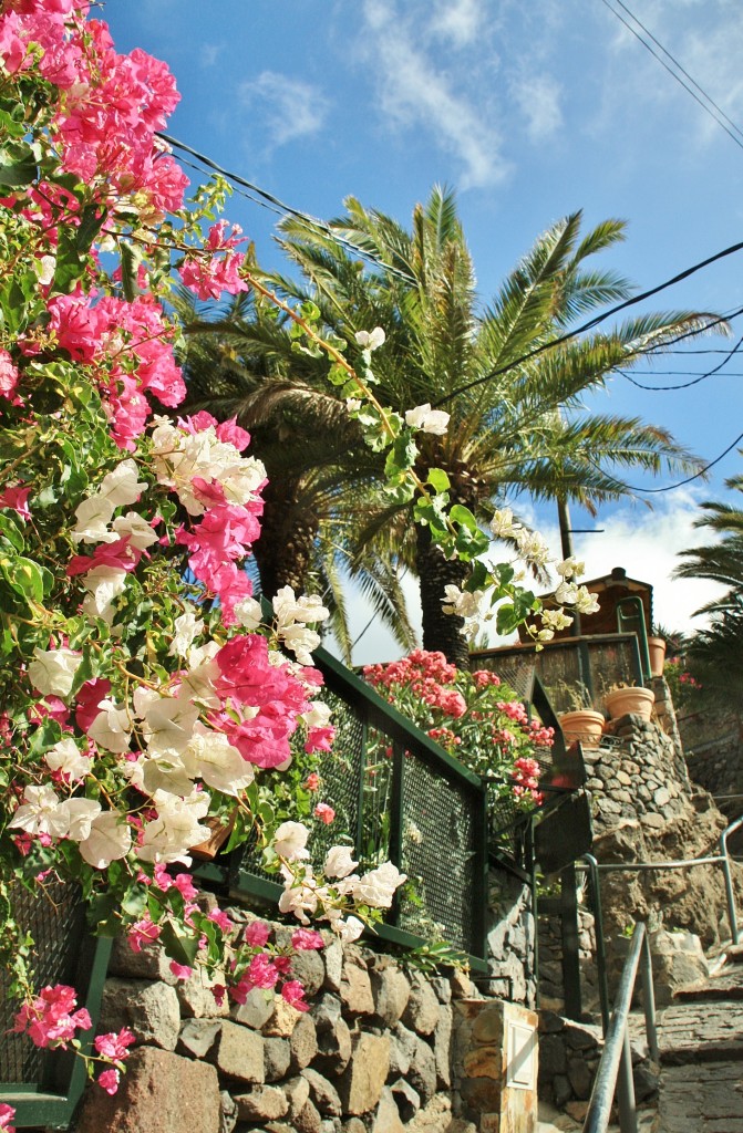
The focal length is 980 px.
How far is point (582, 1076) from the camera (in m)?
6.625
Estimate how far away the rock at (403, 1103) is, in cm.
427.0
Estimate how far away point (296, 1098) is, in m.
3.455
